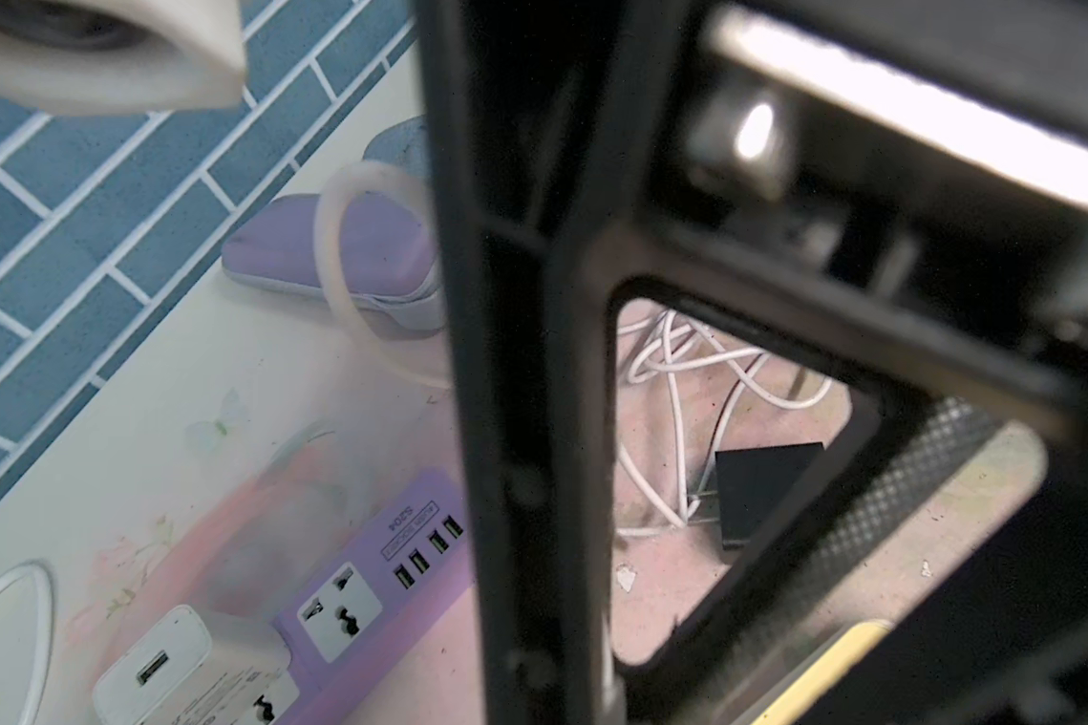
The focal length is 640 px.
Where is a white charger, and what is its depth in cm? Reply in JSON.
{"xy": [196, 671], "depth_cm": 24.8}
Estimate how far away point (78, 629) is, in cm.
36.4
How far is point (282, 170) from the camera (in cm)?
51.3
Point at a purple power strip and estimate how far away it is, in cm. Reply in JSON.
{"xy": [362, 611], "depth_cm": 30.3}
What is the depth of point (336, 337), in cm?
42.5
